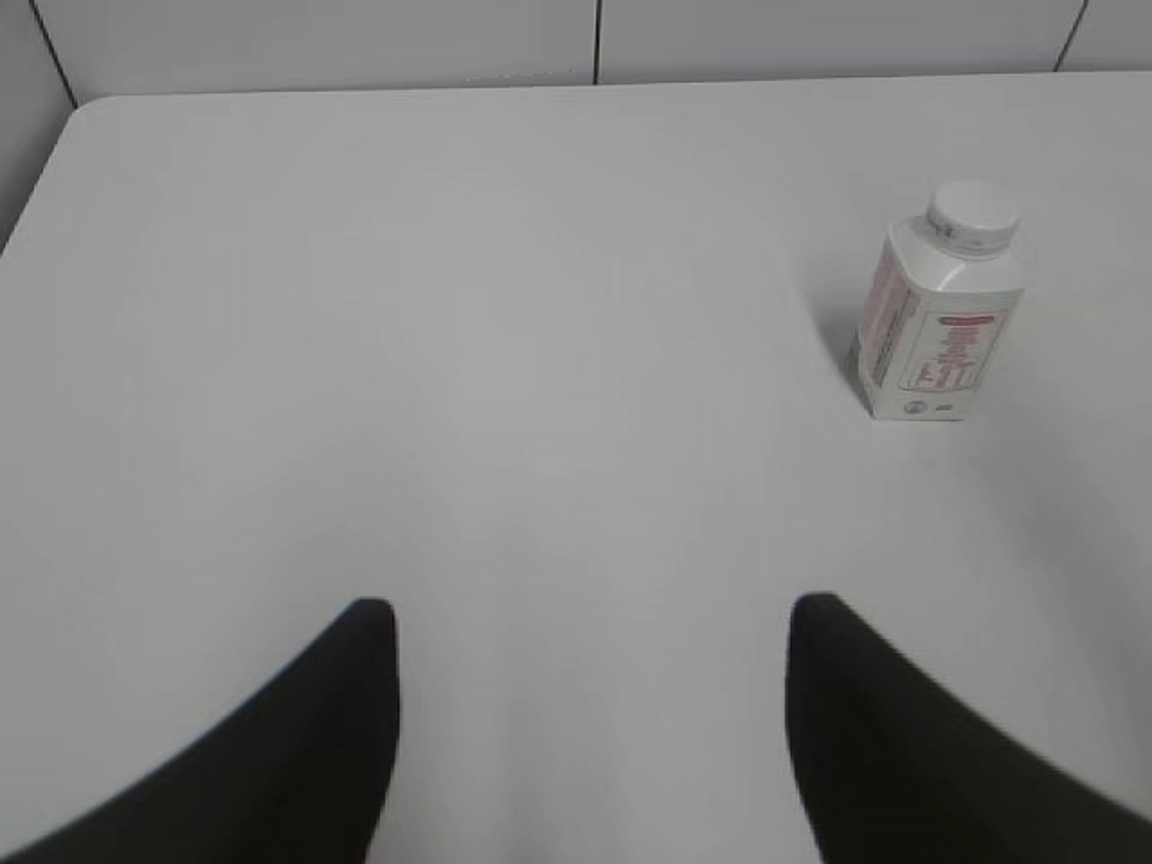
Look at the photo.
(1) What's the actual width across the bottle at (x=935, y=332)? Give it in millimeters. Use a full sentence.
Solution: The bottle at (x=935, y=332) measures 65 millimeters across.
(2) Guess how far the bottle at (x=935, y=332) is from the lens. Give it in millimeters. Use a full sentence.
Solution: The bottle at (x=935, y=332) appears at a camera distance of 398 millimeters.
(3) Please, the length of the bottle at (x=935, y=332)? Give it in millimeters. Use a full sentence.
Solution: Tip to tip, the bottle at (x=935, y=332) measures about 117 millimeters.
